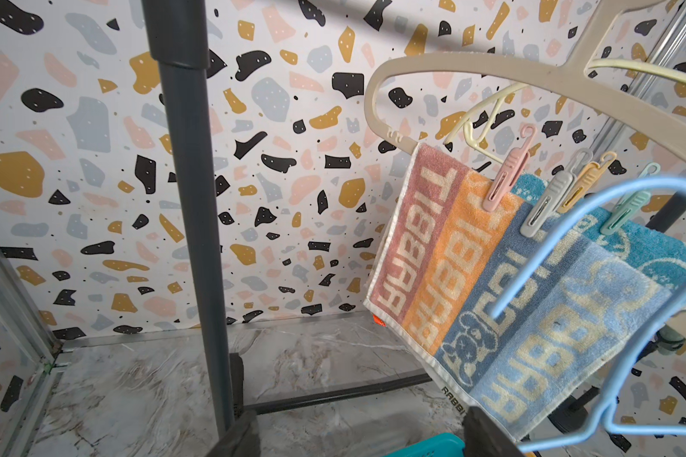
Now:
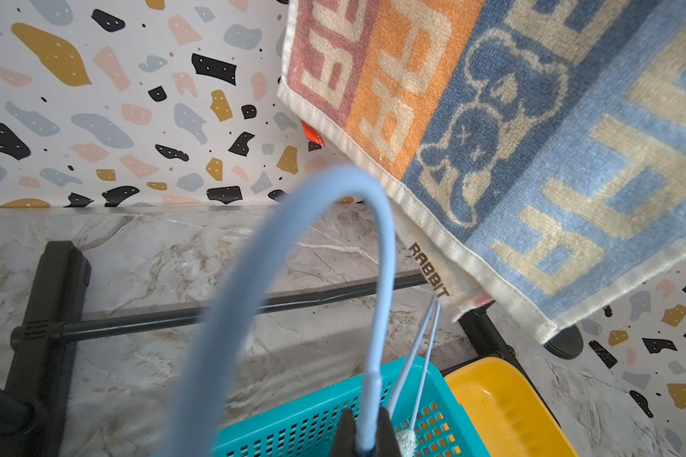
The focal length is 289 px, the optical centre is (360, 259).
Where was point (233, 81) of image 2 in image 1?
[327, 250]
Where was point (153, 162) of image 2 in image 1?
[275, 295]
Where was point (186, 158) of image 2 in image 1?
[293, 291]
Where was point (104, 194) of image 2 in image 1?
[244, 316]
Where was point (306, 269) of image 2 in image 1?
[369, 365]
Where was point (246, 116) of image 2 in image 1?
[332, 265]
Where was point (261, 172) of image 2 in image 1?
[336, 294]
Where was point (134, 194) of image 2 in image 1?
[259, 314]
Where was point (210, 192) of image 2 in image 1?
[303, 309]
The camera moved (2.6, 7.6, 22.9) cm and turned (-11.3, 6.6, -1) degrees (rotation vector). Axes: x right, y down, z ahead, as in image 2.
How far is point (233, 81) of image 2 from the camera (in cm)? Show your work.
Same point in image 1: (327, 250)
Lens distortion: small, but non-square pixels can throw off triangulation
Depth ~ 38.2 cm
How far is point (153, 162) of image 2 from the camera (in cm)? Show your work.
Same point in image 1: (275, 295)
Lens distortion: small
With the camera's turn undone = (275, 295) rotated by (11.3, -6.6, 1) degrees = (238, 236)
Shift in x = 238 - 153 = 85 px
Pixels from centre = 238 - 360 = -122 px
Depth = (focal length * move right - pixels from centre * move ahead) / shift = (289 * 2.6 - (-122) * 22.9) / 85 = (751.4 - (-2793.8)) / 85 = 3545.2 / 85 = 41.7 cm
